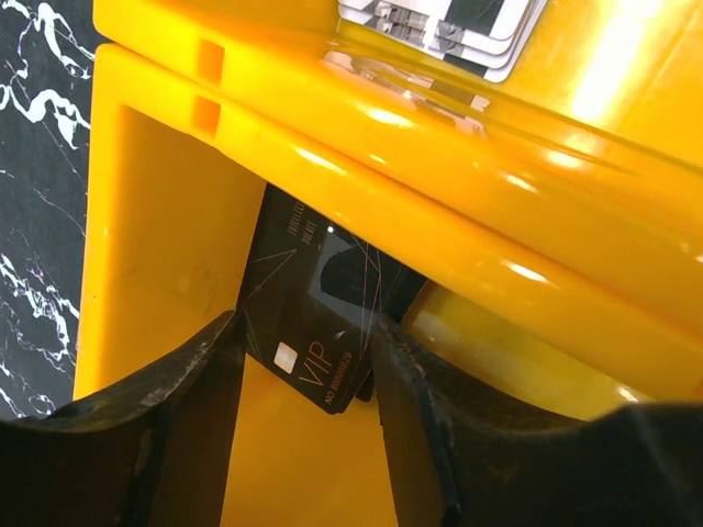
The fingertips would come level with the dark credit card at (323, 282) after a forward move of 1.8 centimeters.
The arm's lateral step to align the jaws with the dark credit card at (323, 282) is 0.6 centimeters right.
